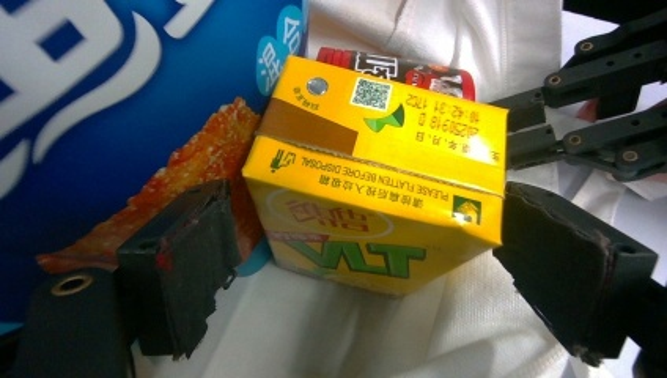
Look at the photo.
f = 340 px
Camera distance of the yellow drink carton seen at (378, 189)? 0.082 m
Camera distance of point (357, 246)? 0.111 m
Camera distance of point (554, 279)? 0.075 m
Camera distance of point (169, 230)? 0.065 m
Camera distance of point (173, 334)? 0.064 m
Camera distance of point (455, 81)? 0.156 m
